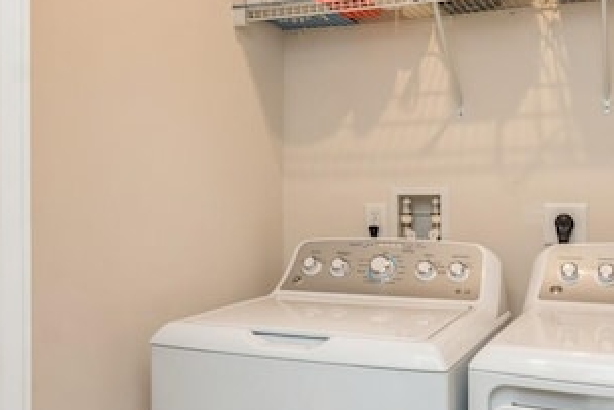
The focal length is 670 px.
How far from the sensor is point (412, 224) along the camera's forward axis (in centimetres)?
209

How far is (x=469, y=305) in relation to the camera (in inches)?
65.0

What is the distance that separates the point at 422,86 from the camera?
6.81 feet

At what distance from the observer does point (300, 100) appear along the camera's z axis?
226cm

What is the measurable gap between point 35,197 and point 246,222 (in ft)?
2.57

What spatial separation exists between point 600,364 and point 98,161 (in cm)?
111

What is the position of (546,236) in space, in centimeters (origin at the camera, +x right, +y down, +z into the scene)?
(70, 9, 191)

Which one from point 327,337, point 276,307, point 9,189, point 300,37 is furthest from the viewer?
point 300,37

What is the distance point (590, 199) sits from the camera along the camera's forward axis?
1859mm

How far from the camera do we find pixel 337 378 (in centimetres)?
132

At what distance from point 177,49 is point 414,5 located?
650 millimetres

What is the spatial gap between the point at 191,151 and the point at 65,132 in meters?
0.42

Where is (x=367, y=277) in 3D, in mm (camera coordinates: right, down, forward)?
(170, 196, 1834)

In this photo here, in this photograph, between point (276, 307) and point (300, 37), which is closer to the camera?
point (276, 307)

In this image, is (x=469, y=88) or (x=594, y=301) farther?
(x=469, y=88)

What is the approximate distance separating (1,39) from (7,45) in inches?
0.4

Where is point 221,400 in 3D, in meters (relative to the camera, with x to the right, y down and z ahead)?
(-0.17, 0.41, 1.43)

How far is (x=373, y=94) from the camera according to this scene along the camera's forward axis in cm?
214

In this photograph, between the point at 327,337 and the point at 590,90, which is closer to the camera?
the point at 327,337

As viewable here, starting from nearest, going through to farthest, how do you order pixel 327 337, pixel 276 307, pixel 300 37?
1. pixel 327 337
2. pixel 276 307
3. pixel 300 37

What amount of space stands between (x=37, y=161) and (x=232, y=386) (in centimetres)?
60

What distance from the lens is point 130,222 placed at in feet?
5.28

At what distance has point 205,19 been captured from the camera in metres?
1.87
